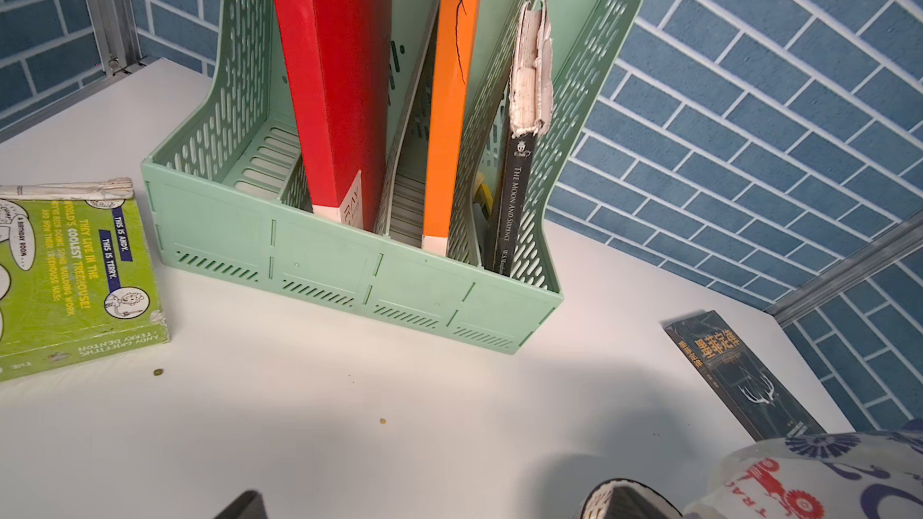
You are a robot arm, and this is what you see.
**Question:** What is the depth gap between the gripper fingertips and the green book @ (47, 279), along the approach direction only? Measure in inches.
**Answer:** I'd say 5.6 inches.

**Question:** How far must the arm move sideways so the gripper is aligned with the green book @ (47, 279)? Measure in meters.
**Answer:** I'd say 0.244 meters left.

